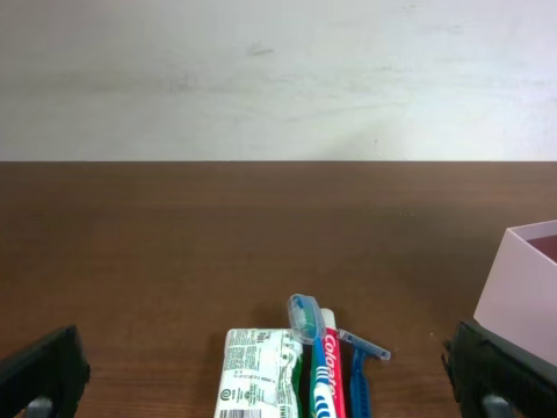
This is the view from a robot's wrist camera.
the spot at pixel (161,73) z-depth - 22.4 inches
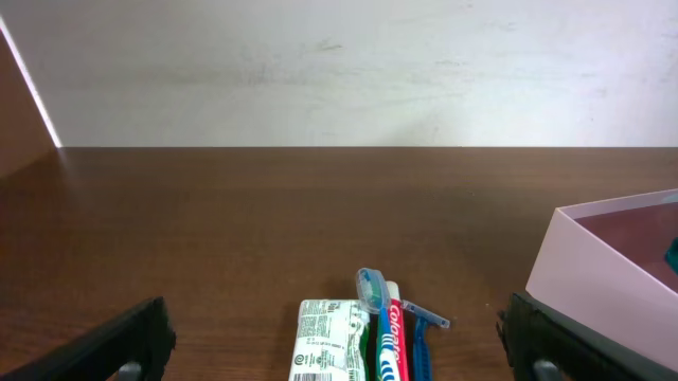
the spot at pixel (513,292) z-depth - 12.8 inches
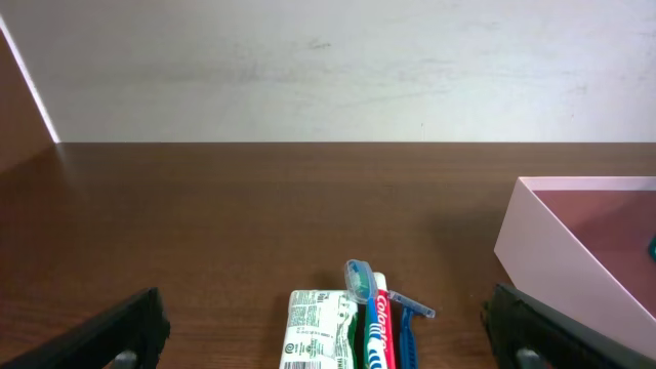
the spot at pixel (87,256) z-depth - 14.3 inches
